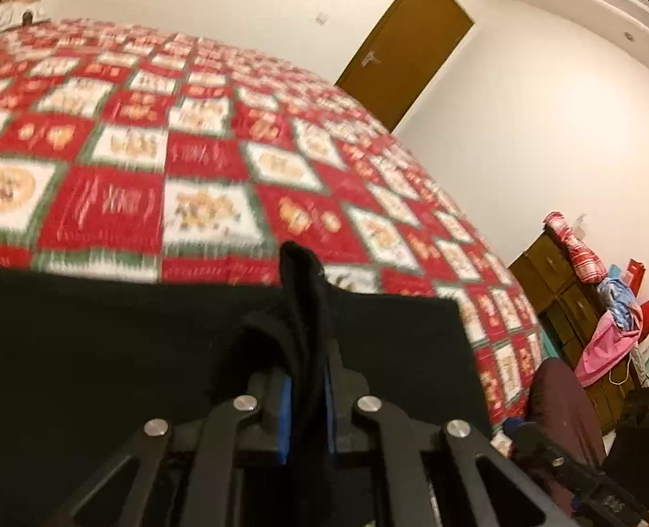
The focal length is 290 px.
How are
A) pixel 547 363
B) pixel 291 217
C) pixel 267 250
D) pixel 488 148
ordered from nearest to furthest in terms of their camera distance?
pixel 267 250 < pixel 291 217 < pixel 547 363 < pixel 488 148

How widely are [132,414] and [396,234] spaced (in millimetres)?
333

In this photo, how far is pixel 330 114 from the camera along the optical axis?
675 millimetres

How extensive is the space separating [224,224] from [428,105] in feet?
10.067

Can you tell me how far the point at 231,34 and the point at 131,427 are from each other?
7.794 ft

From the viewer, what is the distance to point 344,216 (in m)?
0.306

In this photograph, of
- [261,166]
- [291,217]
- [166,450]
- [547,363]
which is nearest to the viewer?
[166,450]

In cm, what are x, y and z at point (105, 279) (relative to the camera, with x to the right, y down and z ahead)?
(-10.5, 0.7, 11.1)

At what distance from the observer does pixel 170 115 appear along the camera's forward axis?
0.971 ft

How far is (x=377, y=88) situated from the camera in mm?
2389

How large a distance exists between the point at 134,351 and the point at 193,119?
32.1 cm

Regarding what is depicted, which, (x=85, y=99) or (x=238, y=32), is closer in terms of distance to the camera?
(x=85, y=99)

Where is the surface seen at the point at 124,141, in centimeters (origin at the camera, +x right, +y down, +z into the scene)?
(-19.0, -12.0, 21.4)

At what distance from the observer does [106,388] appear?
8.5 cm

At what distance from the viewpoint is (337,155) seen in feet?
1.526

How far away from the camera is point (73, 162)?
15.8 centimetres

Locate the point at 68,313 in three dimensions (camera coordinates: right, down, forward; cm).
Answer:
(-11.2, 2.1, 9.0)

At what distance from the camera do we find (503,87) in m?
1.928

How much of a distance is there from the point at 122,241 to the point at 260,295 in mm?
96

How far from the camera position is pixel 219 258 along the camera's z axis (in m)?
0.185

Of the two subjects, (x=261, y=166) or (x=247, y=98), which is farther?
(x=247, y=98)

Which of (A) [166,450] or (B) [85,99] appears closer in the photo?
(A) [166,450]

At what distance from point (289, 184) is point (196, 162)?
3.91 inches
